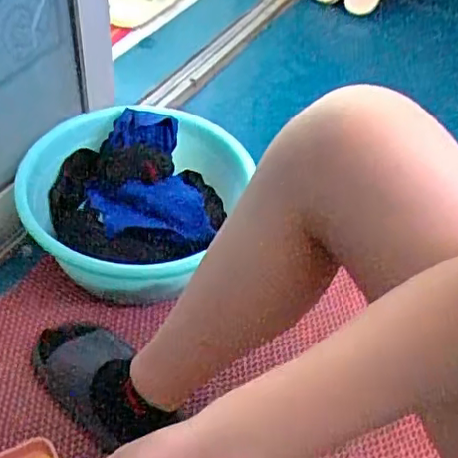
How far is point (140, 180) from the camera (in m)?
0.778
